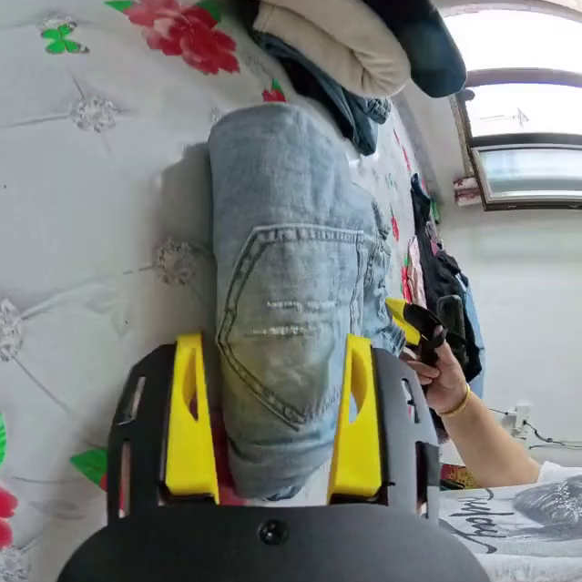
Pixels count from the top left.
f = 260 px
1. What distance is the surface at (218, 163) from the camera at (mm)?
Close to 120 millimeters.
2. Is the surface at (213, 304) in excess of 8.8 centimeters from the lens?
Yes
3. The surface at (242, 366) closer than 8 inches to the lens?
Yes
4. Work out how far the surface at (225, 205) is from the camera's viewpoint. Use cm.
Somewhere near 11.6 centimeters.
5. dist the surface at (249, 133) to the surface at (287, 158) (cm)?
My estimate is 2.3 centimeters.
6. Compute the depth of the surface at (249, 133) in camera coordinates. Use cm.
Roughly 11.3 centimeters from the viewpoint.
